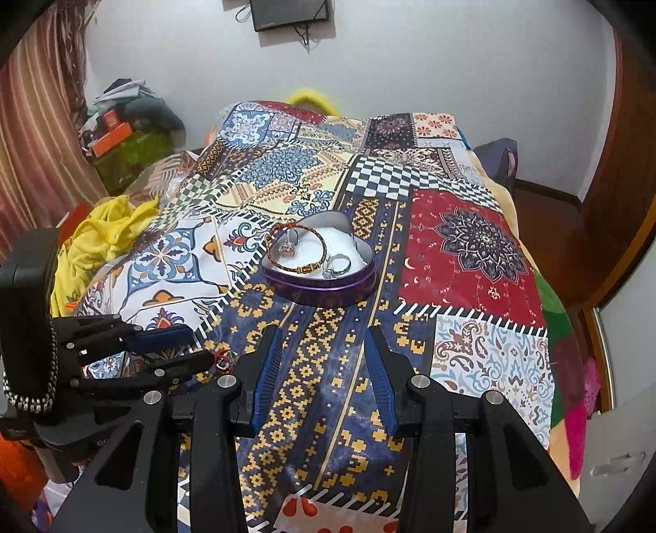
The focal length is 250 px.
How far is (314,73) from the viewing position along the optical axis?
105.5cm

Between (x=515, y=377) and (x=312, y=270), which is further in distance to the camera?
(x=312, y=270)

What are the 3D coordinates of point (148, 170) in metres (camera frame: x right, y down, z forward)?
(-0.848, -0.499, 0.977)

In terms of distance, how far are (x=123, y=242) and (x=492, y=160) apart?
1572 millimetres

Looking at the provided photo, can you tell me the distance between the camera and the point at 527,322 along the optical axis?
6.68 inches

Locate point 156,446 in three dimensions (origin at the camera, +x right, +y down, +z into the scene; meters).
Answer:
(-0.044, 0.048, 0.045)

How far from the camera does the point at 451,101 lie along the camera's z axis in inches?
39.60

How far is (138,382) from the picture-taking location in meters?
0.111

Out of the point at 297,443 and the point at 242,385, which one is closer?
the point at 242,385

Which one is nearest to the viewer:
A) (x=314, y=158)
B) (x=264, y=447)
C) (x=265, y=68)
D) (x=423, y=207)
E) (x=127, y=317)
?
(x=264, y=447)

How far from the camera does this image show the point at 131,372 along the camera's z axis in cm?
16.8

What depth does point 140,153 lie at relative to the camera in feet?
3.841

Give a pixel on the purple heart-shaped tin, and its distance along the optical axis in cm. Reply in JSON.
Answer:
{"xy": [320, 287], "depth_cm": 20.0}

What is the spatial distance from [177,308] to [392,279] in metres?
0.199

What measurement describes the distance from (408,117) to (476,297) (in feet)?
2.134

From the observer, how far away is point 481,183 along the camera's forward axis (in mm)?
389

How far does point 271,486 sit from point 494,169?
1.455 meters

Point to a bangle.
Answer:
(295, 246)

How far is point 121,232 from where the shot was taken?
464 mm
